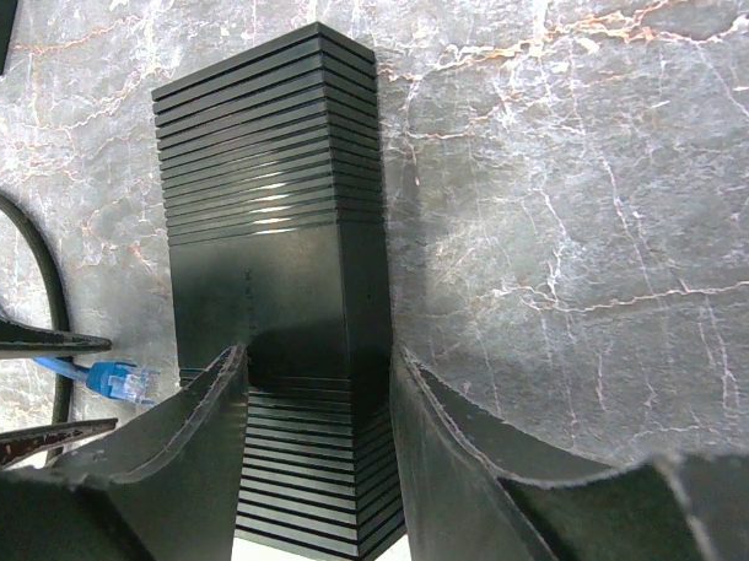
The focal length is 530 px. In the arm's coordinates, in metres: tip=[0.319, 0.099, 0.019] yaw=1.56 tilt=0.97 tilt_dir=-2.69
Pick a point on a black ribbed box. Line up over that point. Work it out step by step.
Black ribbed box: at (268, 119)
Where the gripper would land: (321, 357)
Offset right in the image ~ -0.009 m
Offset up in the image ~ 0.065 m
Image right, in the arm's axes = (cos(yaw), sin(yaw)) = (cos(1.56), sin(1.56)) = (0.011, 1.000)
Image up, in the arm's axes = (-sin(yaw), cos(yaw)) = (-1.000, 0.011)
Move = offset right * image right + offset up * image up = -0.009 * (0.011, 1.000) + 0.065 * (-1.000, 0.011) = (-0.065, -0.008) m
New position = tip + move = (0.319, 0.099) + (-0.065, -0.008) = (0.254, 0.091) m
Length of the move = sqrt((-0.065)**2 + (-0.008)**2) = 0.065 m
Lined up already (within 0.02 m)? 0.065 >= 0.02, so no
